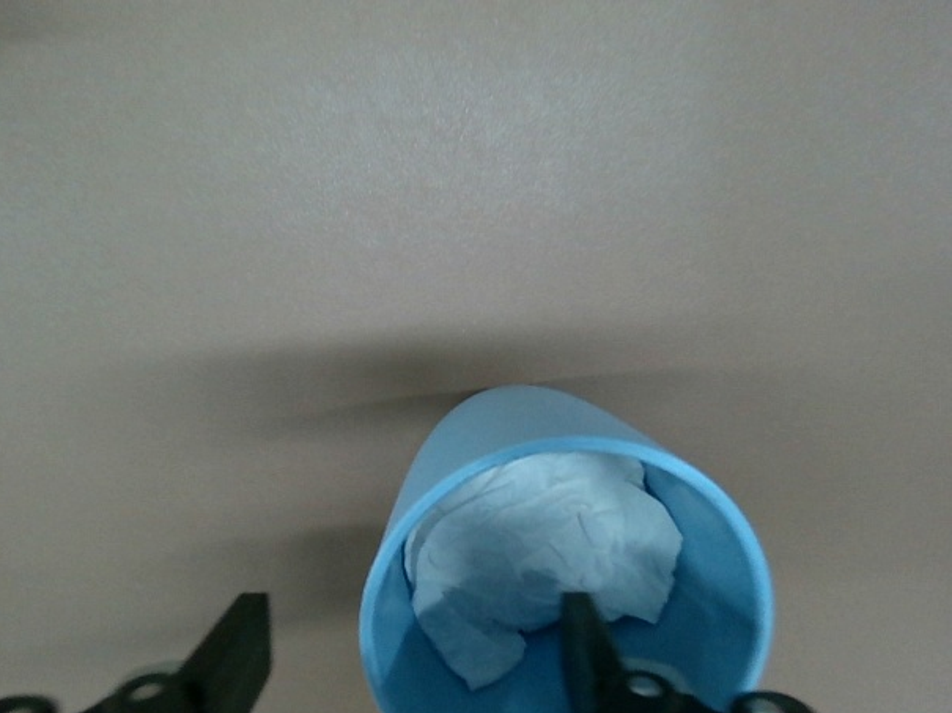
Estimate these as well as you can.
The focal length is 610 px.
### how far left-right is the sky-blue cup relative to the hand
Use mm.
69 to the right

